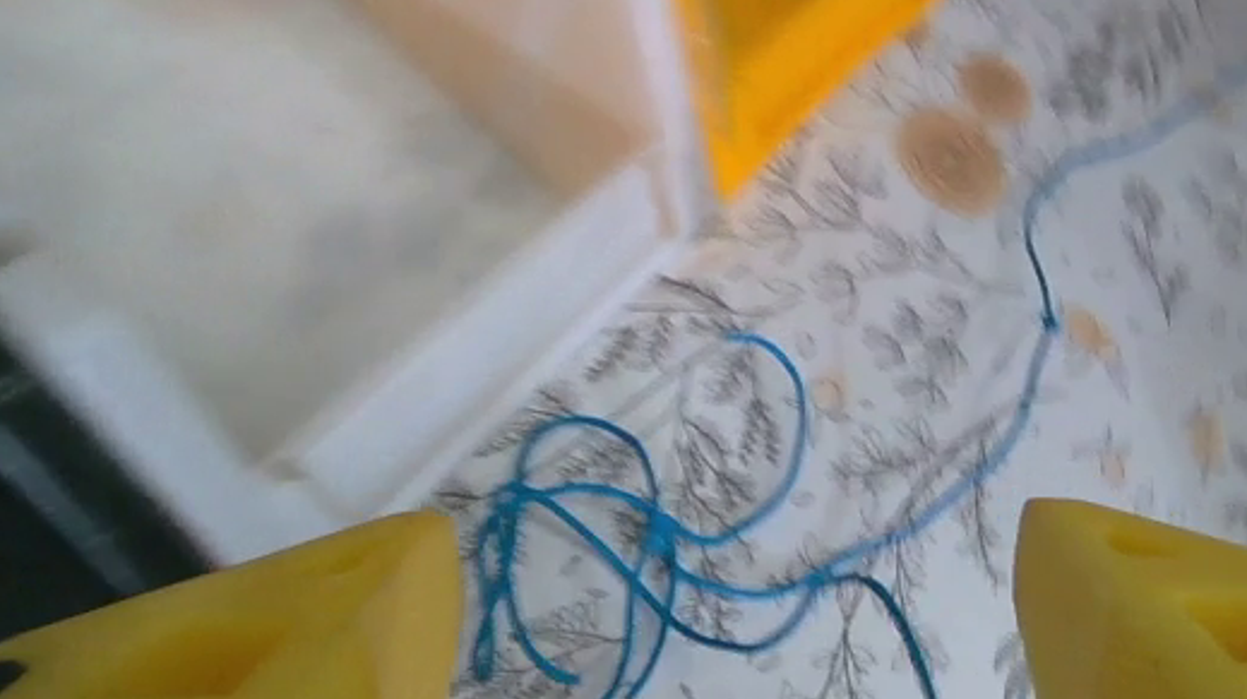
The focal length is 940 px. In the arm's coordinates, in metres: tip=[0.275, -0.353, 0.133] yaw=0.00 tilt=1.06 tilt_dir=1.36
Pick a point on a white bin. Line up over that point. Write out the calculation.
White bin: pixel (320, 138)
Where the gripper would land: (532, 677)
Gap right in the image ≈ -0.064 m
Gap up in the image ≈ 0.113 m
Image right, in the arm's axes = (cos(yaw), sin(yaw)) = (cos(0.00), sin(0.00)) = (1.000, 0.000)
Image up, in the arm's axes = (-sin(yaw), cos(yaw)) = (0.000, 1.000)
Move = gap right × image right + gap up × image up = -0.064 × (1.000, 0.000) + 0.113 × (0.000, 1.000) = (-0.064, 0.113) m
Target = tip + move = (0.275, -0.353) + (-0.064, 0.113) = (0.211, -0.240) m
Distance to move = √((-0.064)² + 0.113²) = 0.130 m
Lined up before moving (within 0.02 m)? 0.130 ≥ 0.02, so no
